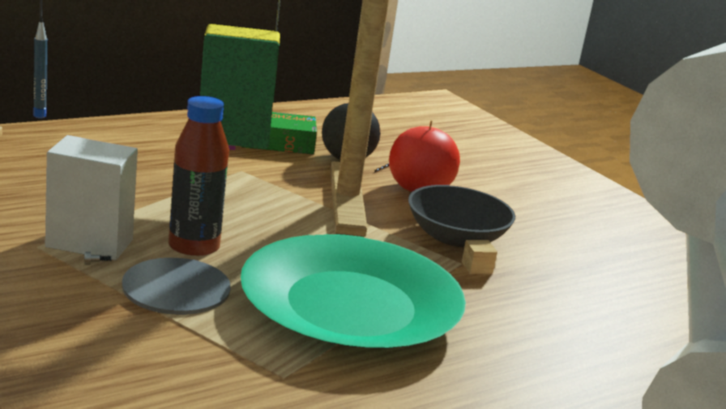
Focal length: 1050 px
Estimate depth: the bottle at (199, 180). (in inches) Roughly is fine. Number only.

36

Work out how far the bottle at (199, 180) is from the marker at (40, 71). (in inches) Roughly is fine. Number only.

9

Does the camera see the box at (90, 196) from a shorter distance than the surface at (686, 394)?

no

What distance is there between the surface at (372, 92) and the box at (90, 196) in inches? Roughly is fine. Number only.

12

